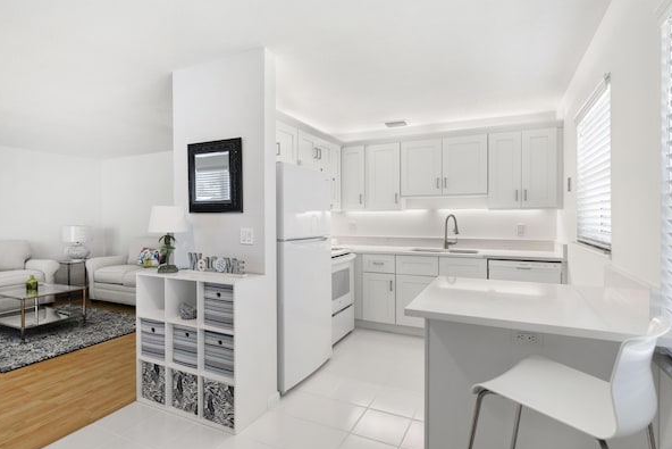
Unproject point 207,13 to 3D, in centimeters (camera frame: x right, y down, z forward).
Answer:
(-72, -119, 199)

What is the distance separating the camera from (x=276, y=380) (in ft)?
8.30

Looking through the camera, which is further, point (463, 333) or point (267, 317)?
point (267, 317)

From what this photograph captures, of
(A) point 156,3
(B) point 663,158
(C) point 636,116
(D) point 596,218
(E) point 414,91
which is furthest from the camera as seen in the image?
(E) point 414,91

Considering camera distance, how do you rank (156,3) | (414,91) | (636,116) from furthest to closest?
(414,91), (156,3), (636,116)

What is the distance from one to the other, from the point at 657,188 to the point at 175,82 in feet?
9.90

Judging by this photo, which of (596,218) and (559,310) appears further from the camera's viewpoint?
(596,218)

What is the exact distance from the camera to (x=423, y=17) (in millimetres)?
2030

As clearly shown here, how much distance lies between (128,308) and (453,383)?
4.85 metres

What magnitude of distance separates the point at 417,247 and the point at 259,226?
261 centimetres

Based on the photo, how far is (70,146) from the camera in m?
5.42

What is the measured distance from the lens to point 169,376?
94.0 inches

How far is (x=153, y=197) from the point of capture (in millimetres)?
5987

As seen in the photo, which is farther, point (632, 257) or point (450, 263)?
point (450, 263)

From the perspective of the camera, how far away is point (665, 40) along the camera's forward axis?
1.30m

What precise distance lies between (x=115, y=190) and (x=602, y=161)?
23.1ft

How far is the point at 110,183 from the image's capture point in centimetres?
647

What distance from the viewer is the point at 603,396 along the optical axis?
114 centimetres

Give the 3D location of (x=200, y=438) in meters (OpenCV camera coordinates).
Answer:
(-0.80, 1.26, 2.10)

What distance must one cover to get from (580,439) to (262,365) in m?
1.75

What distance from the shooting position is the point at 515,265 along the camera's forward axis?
11.4 feet

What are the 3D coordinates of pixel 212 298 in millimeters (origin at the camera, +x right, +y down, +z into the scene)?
(-780, 468, 2254)

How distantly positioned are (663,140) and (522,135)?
263 cm
